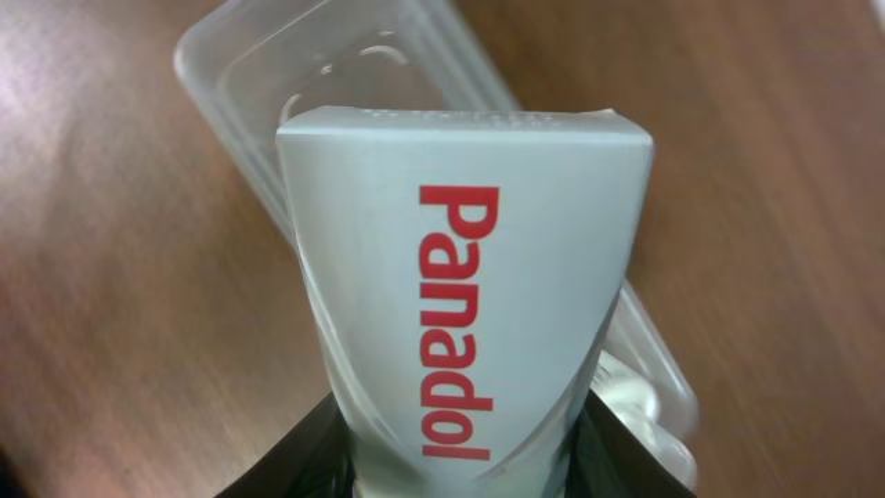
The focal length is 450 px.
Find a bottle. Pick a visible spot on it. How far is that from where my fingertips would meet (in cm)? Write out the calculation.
Where the fingertips would meet: pixel (437, 412), depth ≈ 9.5 cm
Bottle: pixel (465, 209), depth ≈ 6.5 cm
Forward = object depth − fingertip depth = 6.5 − 9.5 = -3.0 cm
Right of the fingertips ≈ 0.4 cm
Down from the fingertips ≈ -4.0 cm
Distance = √(forward² + right² + down²) = √((-3.0)² + 0.4² + (-4.0)²) = 5.0 cm
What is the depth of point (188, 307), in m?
0.321
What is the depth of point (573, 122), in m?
0.065
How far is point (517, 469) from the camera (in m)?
0.082
